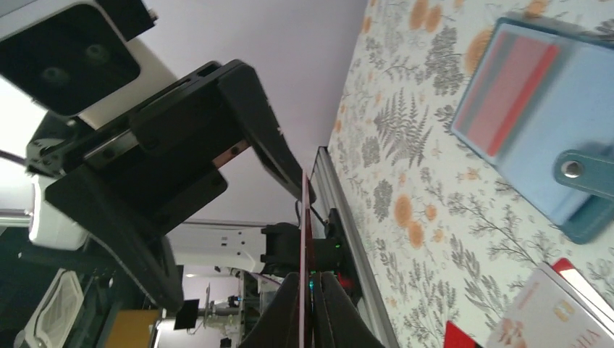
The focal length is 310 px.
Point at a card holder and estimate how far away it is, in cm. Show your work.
Position in the image: (533, 112)
Edge pixels: (526, 198), (566, 34)
Apparent size = √((566 - 526)² + (198 - 34)²) = 169 px
Real size ≈ 10.9 cm
Depth = focal length × real size / apparent size = 310 × 10.9 / 169 = 20.0 cm
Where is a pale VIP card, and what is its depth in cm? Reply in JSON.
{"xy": [547, 322], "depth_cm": 20.4}
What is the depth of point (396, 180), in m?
0.414
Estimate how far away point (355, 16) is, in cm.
61.6
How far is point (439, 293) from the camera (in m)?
0.311
